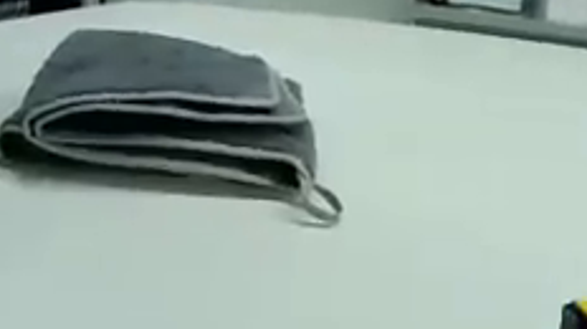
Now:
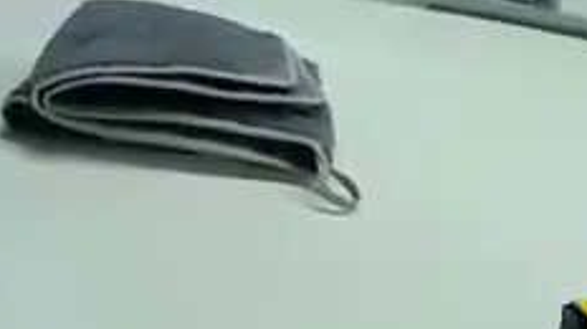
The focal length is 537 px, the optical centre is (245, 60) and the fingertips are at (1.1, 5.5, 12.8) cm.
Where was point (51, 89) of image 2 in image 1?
[42, 118]
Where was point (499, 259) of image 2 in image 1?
[484, 263]
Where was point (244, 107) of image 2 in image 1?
[228, 128]
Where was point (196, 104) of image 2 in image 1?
[181, 127]
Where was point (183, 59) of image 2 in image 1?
[168, 85]
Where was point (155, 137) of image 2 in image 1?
[143, 161]
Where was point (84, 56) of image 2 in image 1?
[73, 85]
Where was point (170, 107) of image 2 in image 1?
[157, 131]
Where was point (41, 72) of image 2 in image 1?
[32, 101]
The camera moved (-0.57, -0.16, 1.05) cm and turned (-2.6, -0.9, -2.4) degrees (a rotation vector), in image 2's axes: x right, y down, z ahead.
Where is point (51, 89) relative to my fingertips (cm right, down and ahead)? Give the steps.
In image 1: (42, 118)
Lens distortion: small
Without the rotation = (42, 118) rotated by (2.6, 0.9, 2.4) degrees = (51, 85)
Shift in y = 85 - 89 = -4 px, too small to triangulate
Depth by eye ≈ 28.9 cm
Right of the camera ≈ -10.9 cm
Down from the camera ≈ 1.7 cm
Offset = (right, down, depth) - fingertips = (-10.9, 1.7, 28.9) - (1.1, 5.5, 12.8) = (-12.0, -3.8, 16.1) cm
Between the fingers? no
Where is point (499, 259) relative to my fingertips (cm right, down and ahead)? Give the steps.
In image 1: (484, 263)
Lens distortion: too large to triangulate
Depth by eye ≈ 23.0 cm
Right of the camera ≈ 12.5 cm
Down from the camera ≈ 9.8 cm
Offset = (right, down, depth) - fingertips = (12.5, 9.8, 23.0) - (1.1, 5.5, 12.8) = (11.4, 4.3, 10.2) cm
Between the fingers? no
